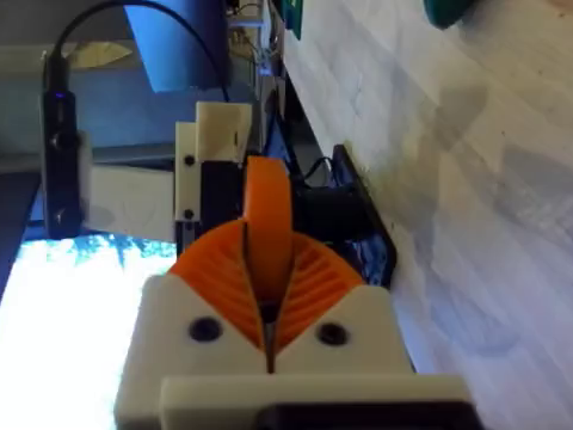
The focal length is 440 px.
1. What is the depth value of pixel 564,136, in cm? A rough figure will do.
The camera sees pixel 564,136 at a depth of 22 cm.
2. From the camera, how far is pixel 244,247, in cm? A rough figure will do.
In camera coordinates, pixel 244,247 has a depth of 18 cm.
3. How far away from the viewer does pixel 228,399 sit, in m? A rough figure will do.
Pixel 228,399 appears at a camera distance of 0.11 m.
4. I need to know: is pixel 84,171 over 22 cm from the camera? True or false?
true
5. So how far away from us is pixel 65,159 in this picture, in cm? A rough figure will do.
The distance between the lens and pixel 65,159 is 36 cm.
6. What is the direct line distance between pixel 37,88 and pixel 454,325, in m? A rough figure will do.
The direct distance between pixel 37,88 and pixel 454,325 works out to 3.23 m.
